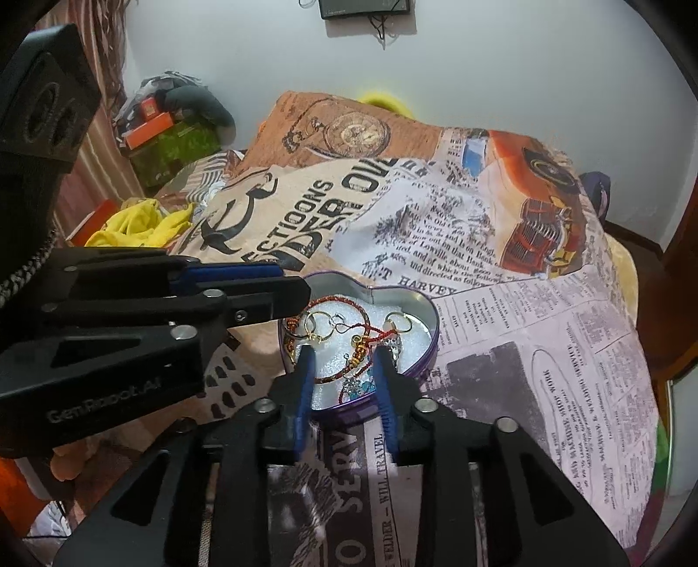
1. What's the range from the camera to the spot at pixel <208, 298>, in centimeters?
That's 8.6cm.
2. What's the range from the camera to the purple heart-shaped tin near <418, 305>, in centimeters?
That's 16.5cm.
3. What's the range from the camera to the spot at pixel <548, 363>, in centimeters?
That's 14.2cm.
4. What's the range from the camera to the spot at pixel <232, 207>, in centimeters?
That's 27.4cm.
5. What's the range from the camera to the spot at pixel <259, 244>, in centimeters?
That's 25.2cm.
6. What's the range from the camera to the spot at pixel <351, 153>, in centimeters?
That's 45.4cm.
